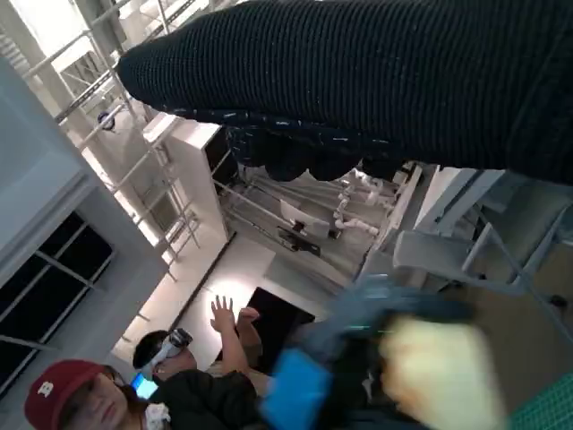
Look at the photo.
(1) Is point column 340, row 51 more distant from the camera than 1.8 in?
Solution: Yep.
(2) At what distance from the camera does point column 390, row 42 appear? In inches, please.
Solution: 2.6
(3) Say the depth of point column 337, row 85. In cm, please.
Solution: 7.2
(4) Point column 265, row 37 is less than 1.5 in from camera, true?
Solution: Nope.
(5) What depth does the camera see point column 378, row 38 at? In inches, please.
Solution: 2.6
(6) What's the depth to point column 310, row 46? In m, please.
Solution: 0.072
